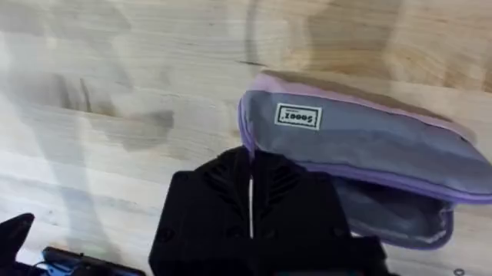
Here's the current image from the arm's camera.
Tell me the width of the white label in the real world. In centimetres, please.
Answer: 1.9 centimeters
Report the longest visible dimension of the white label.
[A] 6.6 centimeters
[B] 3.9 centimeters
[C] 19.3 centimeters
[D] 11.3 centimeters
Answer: [B] 3.9 centimeters
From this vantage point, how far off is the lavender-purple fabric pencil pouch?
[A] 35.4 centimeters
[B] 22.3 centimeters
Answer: [B] 22.3 centimeters
